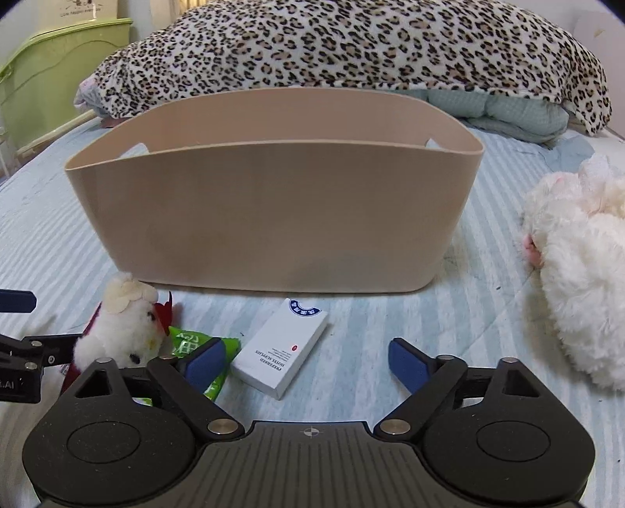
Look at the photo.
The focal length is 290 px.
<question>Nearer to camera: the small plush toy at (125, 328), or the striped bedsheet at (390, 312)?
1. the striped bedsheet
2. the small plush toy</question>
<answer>2. the small plush toy</answer>
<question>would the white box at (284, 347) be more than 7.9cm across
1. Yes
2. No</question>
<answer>2. No</answer>
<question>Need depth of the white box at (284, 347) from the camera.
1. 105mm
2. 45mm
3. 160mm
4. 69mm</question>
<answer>3. 160mm</answer>
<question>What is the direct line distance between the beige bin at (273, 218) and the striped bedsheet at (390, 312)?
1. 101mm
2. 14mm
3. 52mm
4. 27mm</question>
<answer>1. 101mm</answer>
